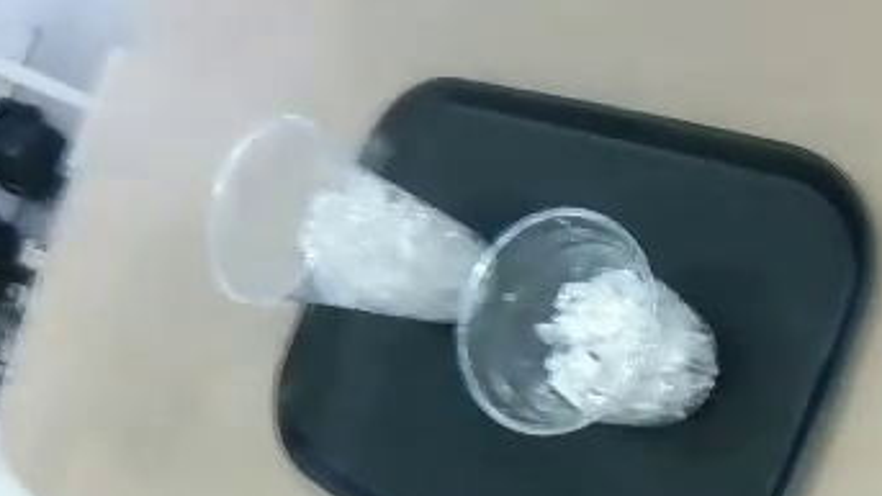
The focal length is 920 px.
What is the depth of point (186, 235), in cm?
72.2
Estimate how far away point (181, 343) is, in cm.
69.6
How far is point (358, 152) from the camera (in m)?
0.611
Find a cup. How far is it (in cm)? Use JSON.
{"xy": [309, 230], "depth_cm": 43.4}
